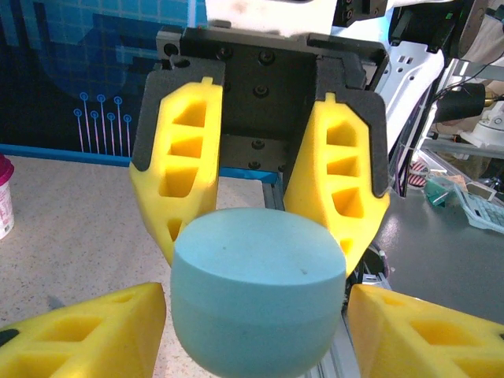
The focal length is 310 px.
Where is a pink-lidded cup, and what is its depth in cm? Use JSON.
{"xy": [5, 165], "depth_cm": 42.8}
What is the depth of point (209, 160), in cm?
9.5
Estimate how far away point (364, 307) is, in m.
0.08
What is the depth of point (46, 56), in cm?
62.7
